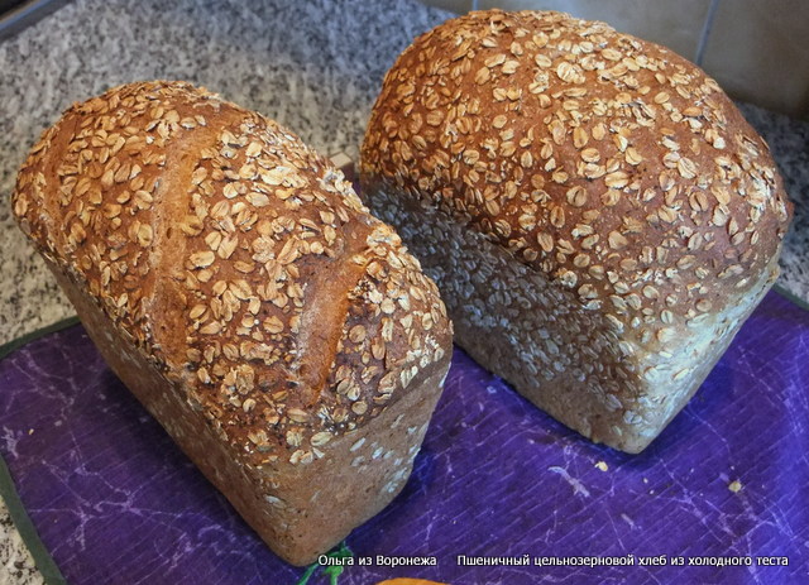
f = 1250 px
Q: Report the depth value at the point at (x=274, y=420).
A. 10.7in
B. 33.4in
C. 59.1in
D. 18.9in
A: D
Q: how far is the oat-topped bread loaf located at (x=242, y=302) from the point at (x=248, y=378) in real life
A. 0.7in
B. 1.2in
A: B
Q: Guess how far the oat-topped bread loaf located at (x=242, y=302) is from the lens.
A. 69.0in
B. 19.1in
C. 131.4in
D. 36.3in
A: B
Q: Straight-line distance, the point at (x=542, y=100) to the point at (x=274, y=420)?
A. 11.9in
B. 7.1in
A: B
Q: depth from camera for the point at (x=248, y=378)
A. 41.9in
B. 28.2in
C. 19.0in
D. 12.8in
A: C
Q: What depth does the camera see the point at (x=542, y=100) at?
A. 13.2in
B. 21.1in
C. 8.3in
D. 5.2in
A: B
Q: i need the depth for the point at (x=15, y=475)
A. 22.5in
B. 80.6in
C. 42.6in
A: A
